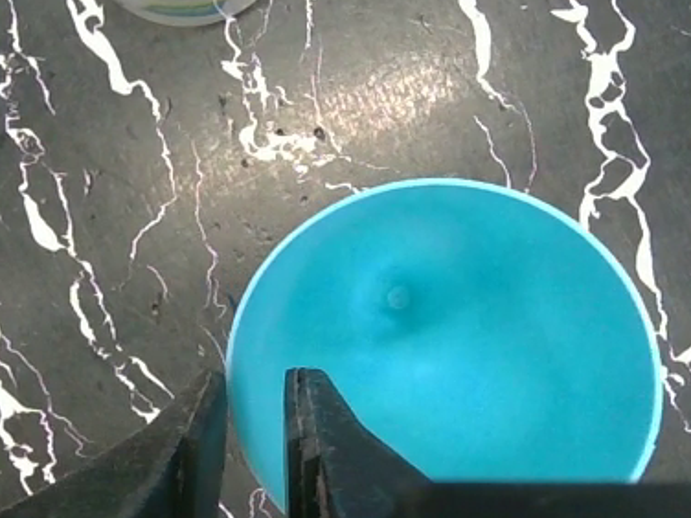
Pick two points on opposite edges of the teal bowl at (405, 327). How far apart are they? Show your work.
True size ≈ 8.5 cm
Edge pixels: (229, 353), (647, 320)
Size in the image = sqrt((647 - 229)^2 + (353 - 320)^2) = 419 px
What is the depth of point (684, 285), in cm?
29.4
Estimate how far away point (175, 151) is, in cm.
30.0
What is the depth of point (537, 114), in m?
0.288
